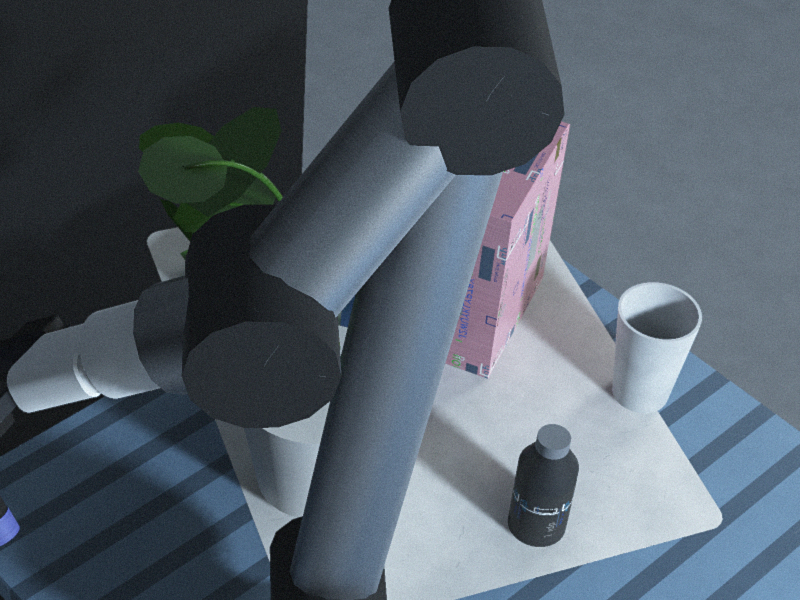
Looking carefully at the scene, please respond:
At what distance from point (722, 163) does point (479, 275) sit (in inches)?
66.68

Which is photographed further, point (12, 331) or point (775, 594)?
point (12, 331)

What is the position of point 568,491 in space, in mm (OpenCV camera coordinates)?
(150, 170, 1481)

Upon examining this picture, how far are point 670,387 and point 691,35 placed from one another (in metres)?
1.970

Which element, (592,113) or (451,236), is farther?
(592,113)

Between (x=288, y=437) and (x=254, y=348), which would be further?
(x=288, y=437)

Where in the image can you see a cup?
(647,357)

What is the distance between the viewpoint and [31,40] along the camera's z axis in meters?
1.696

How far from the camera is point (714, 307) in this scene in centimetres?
288.8

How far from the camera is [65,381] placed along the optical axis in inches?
41.11

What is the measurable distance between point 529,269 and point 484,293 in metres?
0.108

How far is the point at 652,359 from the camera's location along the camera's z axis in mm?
1587

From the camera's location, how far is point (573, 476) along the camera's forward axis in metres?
1.475

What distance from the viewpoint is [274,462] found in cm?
146.8

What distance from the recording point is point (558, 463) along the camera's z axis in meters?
1.462

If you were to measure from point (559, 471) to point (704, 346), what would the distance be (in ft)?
4.613

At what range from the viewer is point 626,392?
1640mm

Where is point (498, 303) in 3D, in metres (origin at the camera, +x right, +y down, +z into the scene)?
(0.094, 0.003, 1.598)
